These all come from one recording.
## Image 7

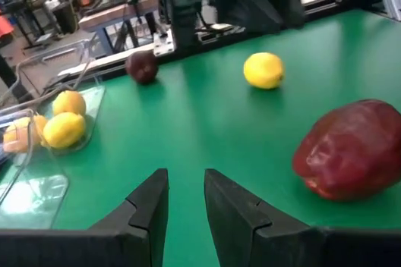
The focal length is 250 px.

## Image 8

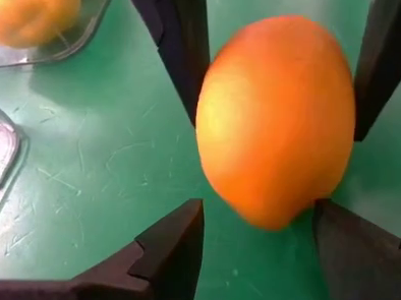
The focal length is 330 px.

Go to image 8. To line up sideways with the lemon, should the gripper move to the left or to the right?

left

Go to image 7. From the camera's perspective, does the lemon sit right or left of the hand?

right

